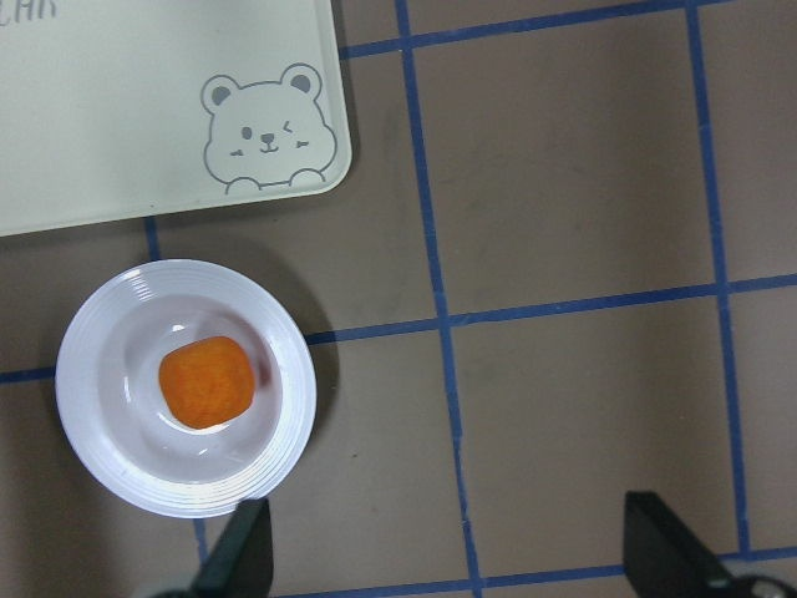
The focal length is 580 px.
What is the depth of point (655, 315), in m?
0.492
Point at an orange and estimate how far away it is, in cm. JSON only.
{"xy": [206, 376], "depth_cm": 44.5}
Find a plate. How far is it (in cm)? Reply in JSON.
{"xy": [176, 470], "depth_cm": 50.3}
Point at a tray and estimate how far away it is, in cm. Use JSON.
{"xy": [147, 106], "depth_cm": 49.7}
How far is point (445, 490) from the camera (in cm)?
51.4
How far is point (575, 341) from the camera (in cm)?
49.7
